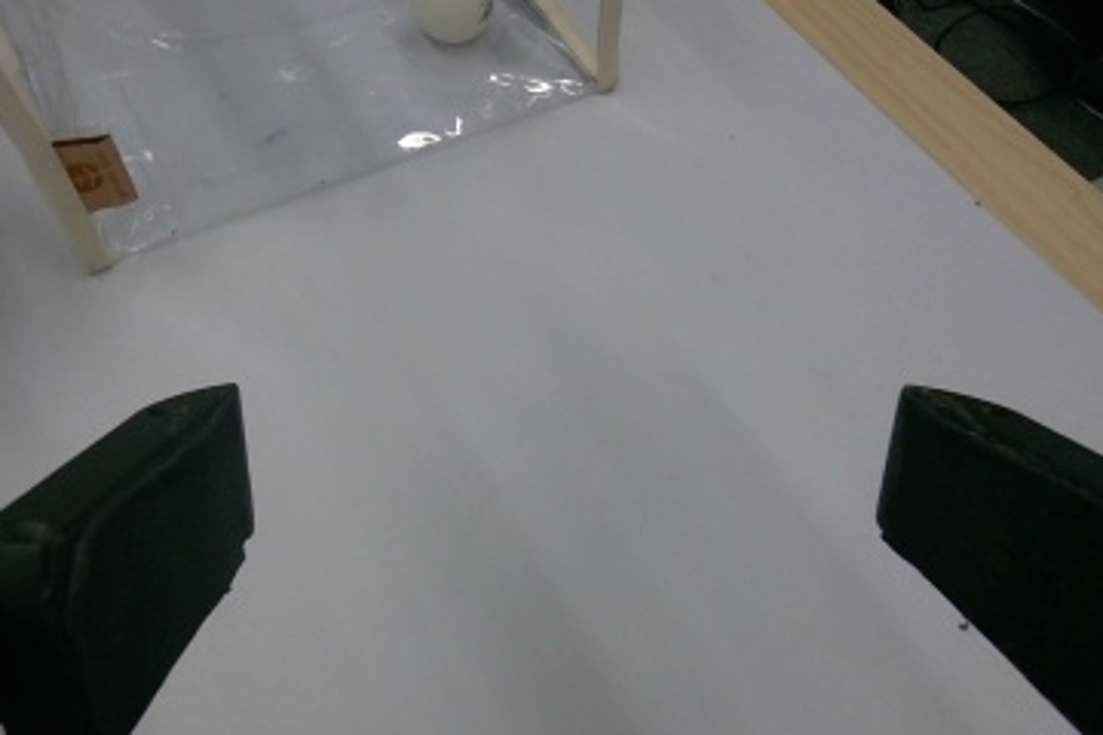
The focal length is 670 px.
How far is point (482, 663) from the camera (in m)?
0.208
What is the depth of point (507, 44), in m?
0.340
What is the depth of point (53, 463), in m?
0.224
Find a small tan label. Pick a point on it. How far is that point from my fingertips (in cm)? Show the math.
Where the fingertips would meet: pixel (560, 405), depth: about 11.2 cm
Small tan label: pixel (90, 157), depth: about 22.0 cm
Forward = object depth - fingertip depth = 22.0 - 11.2 = 10.8 cm
Right of the fingertips: about -14.8 cm
Down from the fingertips: about -7.6 cm
Total distance = sqrt(forward^2 + right^2 + down^2) = sqrt(10.8^2 + (-14.8)^2 + (-7.6)^2) = 19.8 cm
